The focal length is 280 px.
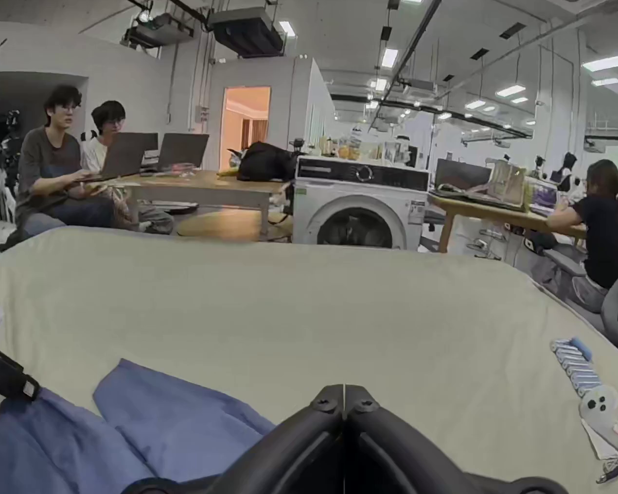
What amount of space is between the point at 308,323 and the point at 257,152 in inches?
34.28

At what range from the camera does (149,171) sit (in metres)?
1.262

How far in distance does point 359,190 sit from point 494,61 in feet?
25.131

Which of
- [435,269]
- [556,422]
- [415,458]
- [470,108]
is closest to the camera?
[415,458]

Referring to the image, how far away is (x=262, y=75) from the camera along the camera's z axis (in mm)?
5334

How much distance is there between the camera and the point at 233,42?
4393mm

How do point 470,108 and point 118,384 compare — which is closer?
point 118,384

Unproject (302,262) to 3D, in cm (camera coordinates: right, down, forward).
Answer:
(-1.9, 4.1, 76.2)

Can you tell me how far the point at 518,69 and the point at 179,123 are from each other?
26.519 ft

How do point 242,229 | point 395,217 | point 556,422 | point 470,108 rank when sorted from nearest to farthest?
point 556,422 < point 395,217 < point 242,229 < point 470,108

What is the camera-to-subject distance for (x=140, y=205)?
1380 mm

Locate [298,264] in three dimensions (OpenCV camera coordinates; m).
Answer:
(-0.029, 0.045, 0.743)

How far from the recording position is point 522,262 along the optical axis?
274.7 centimetres

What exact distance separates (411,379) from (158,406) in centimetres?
33.2

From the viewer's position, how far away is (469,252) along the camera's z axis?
287.7 cm

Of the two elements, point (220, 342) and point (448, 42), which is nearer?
point (220, 342)

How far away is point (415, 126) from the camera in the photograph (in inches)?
271.91

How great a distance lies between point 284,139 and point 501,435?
6.192 meters

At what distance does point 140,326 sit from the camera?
16.47 inches

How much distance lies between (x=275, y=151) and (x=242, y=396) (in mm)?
1005

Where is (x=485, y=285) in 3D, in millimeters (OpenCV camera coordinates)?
(491, 102, 661)

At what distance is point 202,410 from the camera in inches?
10.36

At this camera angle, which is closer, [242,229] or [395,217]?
[395,217]
